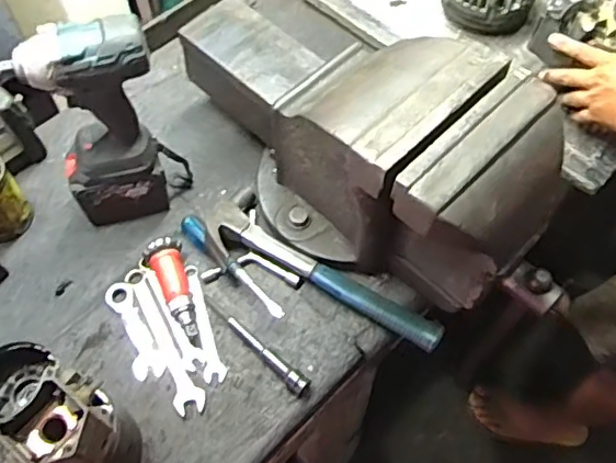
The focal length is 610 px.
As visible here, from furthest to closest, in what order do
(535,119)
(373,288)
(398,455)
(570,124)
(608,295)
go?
(398,455)
(608,295)
(570,124)
(373,288)
(535,119)

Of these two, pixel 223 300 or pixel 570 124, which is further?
pixel 570 124

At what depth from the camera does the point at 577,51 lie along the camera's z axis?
0.82 m

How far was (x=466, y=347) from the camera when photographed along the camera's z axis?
159.8 cm

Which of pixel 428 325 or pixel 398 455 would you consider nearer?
pixel 428 325

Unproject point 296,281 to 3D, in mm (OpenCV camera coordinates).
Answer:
(-15, 65, 799)

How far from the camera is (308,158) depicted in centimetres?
73.1

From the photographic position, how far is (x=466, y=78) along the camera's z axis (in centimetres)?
62.0

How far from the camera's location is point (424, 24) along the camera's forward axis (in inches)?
39.66

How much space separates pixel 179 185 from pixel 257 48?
8.77 inches

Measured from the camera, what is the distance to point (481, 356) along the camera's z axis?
158.4cm

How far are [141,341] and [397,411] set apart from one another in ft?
3.15

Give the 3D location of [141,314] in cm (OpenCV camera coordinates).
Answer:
(-21.0, 10.5, 77.4)

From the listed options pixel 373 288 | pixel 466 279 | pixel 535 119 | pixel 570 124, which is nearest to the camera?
pixel 535 119

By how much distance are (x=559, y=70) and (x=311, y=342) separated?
509mm

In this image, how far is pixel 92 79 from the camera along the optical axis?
2.097ft

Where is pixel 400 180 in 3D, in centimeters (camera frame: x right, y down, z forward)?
(8.4, -4.6, 55.6)

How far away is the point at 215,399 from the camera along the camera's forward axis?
0.73 meters

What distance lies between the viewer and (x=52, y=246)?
0.82 metres

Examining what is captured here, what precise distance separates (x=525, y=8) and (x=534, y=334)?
896mm

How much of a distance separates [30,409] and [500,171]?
0.47 metres

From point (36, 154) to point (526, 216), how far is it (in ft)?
2.22
